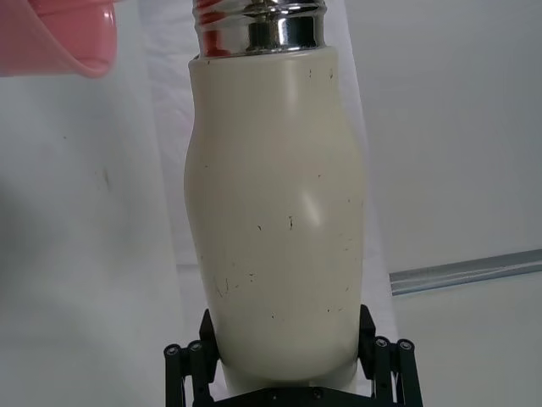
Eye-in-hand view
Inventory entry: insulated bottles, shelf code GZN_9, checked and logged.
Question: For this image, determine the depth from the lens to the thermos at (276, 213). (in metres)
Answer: Looking through the camera, the thermos at (276, 213) is about 0.110 metres away.

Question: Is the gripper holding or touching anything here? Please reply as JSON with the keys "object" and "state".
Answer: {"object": "cream bottle", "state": "between the gripper fingers, apparently held"}

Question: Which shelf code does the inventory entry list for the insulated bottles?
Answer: The shelf code listed is GZN_9.

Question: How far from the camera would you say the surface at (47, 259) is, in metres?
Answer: The image puts the surface at (47, 259) at a depth of 0.191 metres.

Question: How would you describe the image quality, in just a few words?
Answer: Slightly soft, with muted, diffuse lighting.

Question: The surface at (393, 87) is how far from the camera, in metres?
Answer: In camera coordinates, the surface at (393, 87) has a depth of 0.645 metres.

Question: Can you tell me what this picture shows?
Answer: A cream-coloured bottle with small dark chips and a shiny metal threaded neck lies between black gripper fingers on a pale surface, with a pink object at the upper left.

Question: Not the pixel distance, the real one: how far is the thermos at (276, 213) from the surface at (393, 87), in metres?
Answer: distance from the thermos at (276, 213) to the surface at (393, 87) is roughly 0.629 metres

